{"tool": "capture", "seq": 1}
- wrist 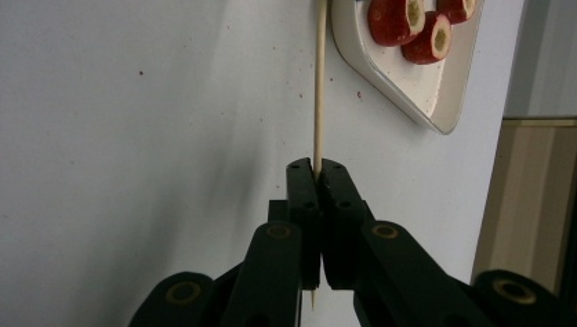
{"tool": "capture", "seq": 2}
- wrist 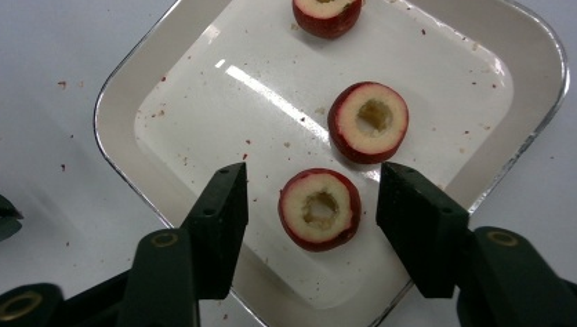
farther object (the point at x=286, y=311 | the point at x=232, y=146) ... The point at x=232, y=146.
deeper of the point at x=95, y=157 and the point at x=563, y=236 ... The point at x=95, y=157.
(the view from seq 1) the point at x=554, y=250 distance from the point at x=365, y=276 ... 65.7 inches.
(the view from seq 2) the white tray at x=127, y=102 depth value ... 5.7 inches.
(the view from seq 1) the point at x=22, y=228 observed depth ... 2.9 inches.
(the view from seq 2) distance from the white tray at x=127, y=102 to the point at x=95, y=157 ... 1.3 inches.
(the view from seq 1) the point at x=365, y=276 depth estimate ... 2.6 inches.
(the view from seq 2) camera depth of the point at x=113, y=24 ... 6.5 inches.
